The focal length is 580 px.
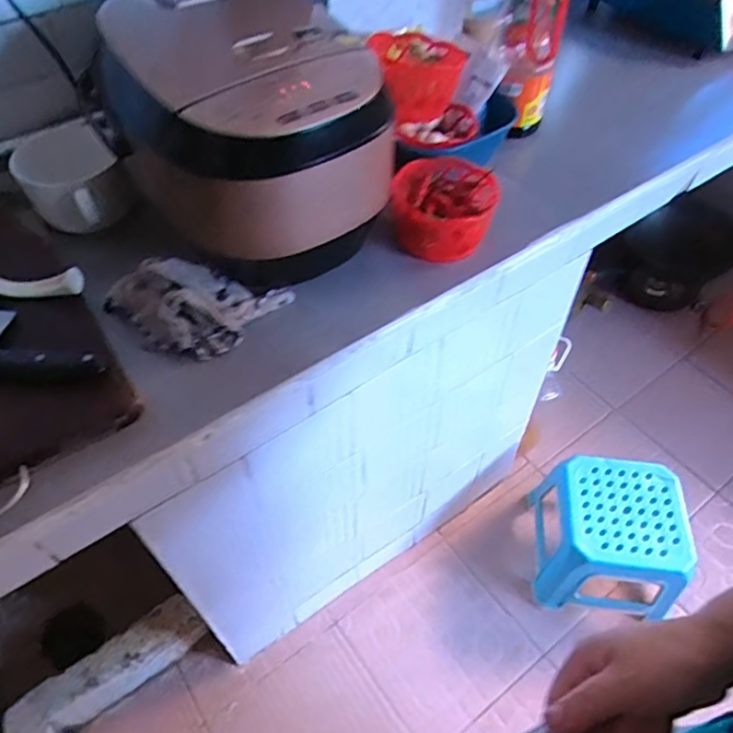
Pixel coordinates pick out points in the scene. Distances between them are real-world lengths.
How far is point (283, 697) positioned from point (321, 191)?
3.152ft

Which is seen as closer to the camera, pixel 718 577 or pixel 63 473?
pixel 63 473

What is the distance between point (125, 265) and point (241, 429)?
23.6cm

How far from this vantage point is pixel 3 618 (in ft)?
3.833

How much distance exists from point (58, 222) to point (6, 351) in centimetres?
19.9

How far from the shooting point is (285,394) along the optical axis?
642 mm

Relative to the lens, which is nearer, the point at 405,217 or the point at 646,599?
the point at 405,217

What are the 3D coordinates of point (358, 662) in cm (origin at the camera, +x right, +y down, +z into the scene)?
(-1.5, 57.4, 112.9)

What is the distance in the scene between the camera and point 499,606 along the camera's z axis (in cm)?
119.1

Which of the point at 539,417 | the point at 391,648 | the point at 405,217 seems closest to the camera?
the point at 405,217

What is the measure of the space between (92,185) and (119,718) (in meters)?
0.952

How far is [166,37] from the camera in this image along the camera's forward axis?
67.2cm

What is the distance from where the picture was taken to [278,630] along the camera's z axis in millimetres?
1148

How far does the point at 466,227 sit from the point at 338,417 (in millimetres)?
282

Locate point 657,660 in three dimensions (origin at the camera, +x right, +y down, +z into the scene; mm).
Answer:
(177, 179, 354)

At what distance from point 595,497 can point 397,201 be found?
74.2 cm

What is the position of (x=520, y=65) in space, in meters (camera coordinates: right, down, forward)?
(0.211, -0.412, 0.798)

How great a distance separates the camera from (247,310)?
0.636 meters

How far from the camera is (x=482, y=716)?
3.527 feet

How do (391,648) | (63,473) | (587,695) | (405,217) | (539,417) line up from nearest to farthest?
(587,695) → (63,473) → (405,217) → (391,648) → (539,417)

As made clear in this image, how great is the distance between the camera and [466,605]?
1187 millimetres

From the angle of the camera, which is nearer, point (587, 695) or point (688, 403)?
point (587, 695)

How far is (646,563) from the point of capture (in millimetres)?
1047
